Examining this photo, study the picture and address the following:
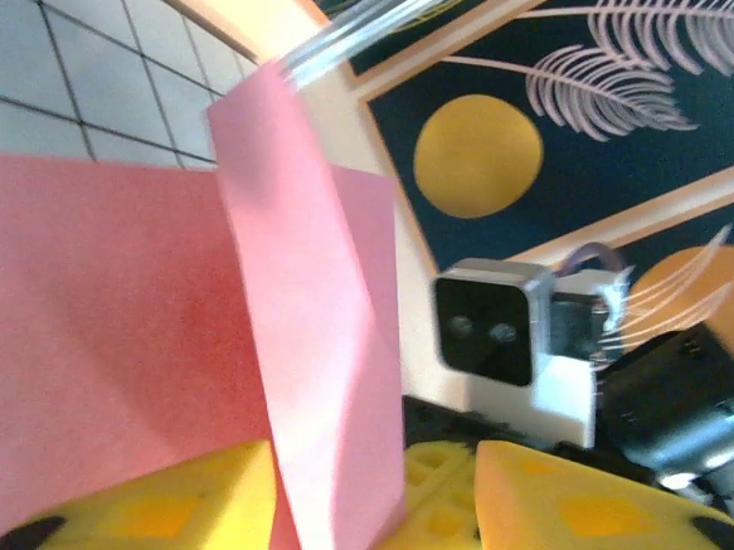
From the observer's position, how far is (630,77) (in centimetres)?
66.2

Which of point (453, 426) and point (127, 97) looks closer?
point (453, 426)

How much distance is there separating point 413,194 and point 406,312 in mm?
179

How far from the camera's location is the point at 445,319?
202 mm

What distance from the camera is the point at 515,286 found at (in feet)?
0.579

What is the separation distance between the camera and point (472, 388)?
0.692ft

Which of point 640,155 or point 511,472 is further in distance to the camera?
point 640,155

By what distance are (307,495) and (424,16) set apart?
783mm

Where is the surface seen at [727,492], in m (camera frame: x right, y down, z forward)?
(0.162, 0.098, 0.220)

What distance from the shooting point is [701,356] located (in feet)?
0.706

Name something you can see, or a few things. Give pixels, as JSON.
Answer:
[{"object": "paper plane", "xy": [312, 355]}]

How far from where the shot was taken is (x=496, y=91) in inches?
28.32

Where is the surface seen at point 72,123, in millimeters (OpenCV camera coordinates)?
(-210, -108, 353)

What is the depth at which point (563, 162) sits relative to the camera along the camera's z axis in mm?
689

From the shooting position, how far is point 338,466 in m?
0.116

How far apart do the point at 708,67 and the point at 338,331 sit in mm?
735

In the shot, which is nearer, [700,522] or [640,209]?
[700,522]

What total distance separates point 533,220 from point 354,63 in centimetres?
37.0
